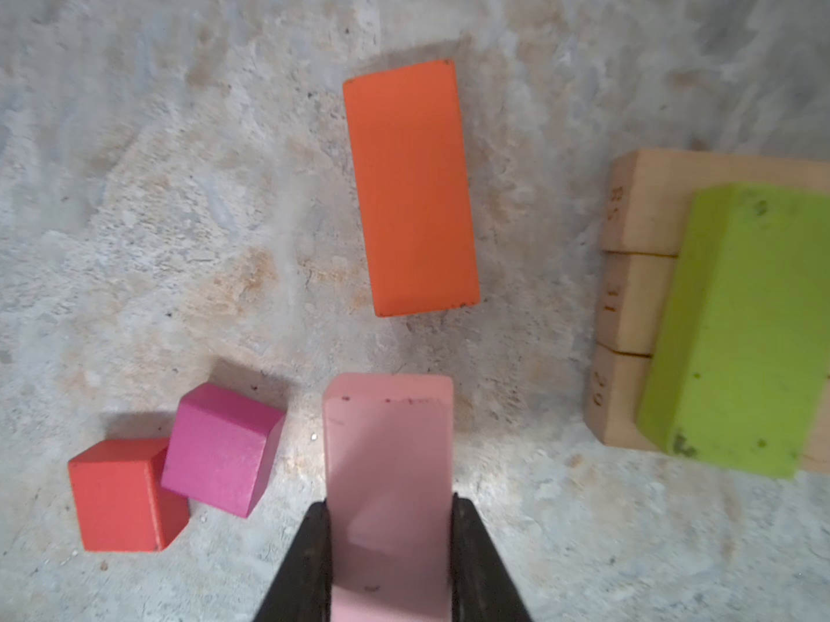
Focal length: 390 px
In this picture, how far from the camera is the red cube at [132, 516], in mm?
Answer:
127
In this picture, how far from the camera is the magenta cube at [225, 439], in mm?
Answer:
119
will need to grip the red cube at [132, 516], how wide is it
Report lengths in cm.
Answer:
3.1
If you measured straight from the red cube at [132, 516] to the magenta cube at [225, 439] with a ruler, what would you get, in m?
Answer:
0.043
